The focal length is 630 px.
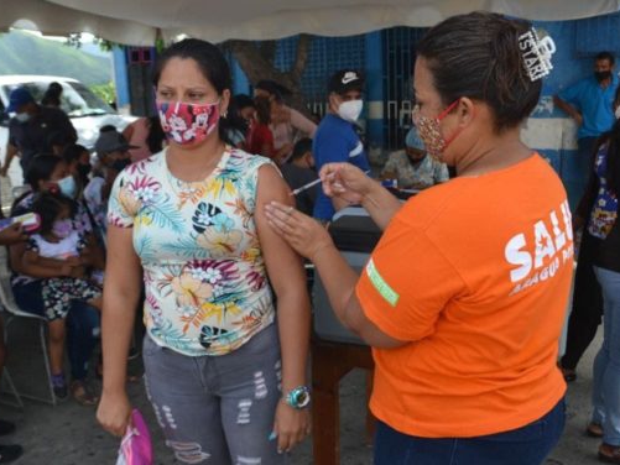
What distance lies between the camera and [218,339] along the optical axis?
67.0 inches

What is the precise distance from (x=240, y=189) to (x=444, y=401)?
0.74 m

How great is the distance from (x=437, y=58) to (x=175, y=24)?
4.72 m

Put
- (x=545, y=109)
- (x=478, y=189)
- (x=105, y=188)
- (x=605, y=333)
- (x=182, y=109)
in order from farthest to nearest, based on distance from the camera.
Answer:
(x=545, y=109) → (x=105, y=188) → (x=605, y=333) → (x=182, y=109) → (x=478, y=189)

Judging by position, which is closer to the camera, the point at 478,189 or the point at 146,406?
the point at 478,189

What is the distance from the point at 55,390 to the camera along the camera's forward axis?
358 cm

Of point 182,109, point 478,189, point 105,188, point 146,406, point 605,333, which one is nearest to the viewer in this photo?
point 478,189

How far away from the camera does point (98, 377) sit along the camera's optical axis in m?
3.86

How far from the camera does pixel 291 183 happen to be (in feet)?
13.3

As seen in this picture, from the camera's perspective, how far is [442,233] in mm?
1133

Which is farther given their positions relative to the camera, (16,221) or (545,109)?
(545,109)

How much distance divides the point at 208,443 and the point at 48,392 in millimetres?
2281

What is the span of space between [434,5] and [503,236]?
4217 mm

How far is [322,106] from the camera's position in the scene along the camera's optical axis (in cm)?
1057

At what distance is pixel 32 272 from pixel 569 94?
20.2 ft

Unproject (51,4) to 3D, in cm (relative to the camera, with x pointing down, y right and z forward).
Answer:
(-165, -187, 450)

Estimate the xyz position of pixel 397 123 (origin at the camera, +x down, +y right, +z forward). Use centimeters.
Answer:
(-172, 138, 990)

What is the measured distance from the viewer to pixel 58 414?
11.3ft

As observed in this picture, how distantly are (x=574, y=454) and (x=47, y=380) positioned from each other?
2.98 m

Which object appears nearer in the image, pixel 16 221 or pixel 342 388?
pixel 16 221

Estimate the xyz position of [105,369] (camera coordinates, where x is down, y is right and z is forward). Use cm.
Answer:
(40, -59, 180)

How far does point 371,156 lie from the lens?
9.92 m

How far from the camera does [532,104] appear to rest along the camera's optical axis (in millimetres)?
1265
